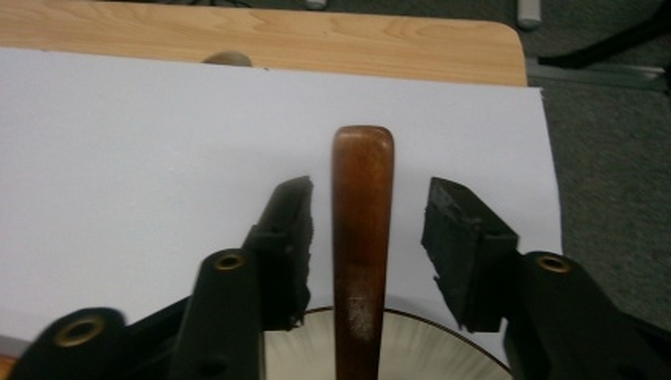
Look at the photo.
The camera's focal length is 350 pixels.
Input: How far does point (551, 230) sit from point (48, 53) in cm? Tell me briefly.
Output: The straight-line distance between point (48, 53) and point (551, 230) is 41.0 cm.
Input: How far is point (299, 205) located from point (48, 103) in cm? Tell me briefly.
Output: The estimated distance from point (48, 103) to point (299, 205) is 28.8 cm.
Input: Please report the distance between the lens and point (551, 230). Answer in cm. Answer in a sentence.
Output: From the viewpoint of this photo, point (551, 230) is 19.5 cm away.
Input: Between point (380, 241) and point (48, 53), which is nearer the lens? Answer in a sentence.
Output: Measured from the camera, the closer of point (48, 53) and point (380, 241) is point (380, 241).
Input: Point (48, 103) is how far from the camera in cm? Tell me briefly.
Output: Judging by eye, point (48, 103) is 26.6 cm from the camera.
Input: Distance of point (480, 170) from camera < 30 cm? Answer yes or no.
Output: Yes.
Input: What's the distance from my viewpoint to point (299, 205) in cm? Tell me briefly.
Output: Point (299, 205) lies at roughly 8.9 cm from the camera.
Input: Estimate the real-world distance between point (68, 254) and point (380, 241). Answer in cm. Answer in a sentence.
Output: Measured in 3D, the distance from point (68, 254) to point (380, 241) is 21.4 cm.
